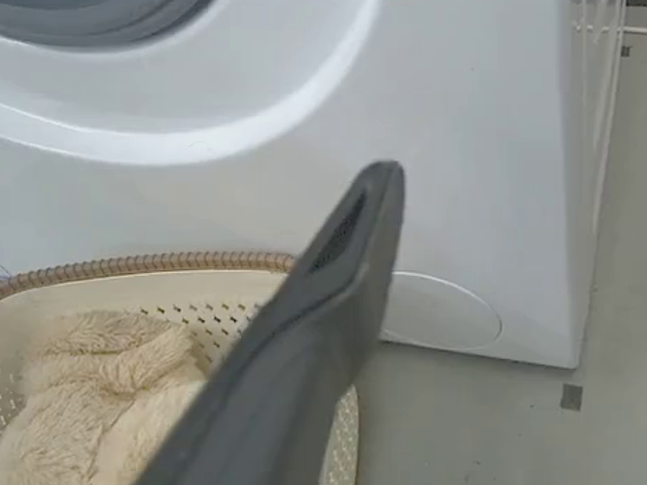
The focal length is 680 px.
What depth would a depth sensor at the camera report for the point at [624, 349]? Round it.
0.58 m.

What depth would a depth sensor at the camera report for the point at [243, 33]? Round it.
0.41 m.

What depth would a depth sensor at the camera report for the point at [94, 45]? Round it.
0.47 m.

What depth would a depth sensor at the camera report for the point at [572, 172]? Round it.
0.38 m.

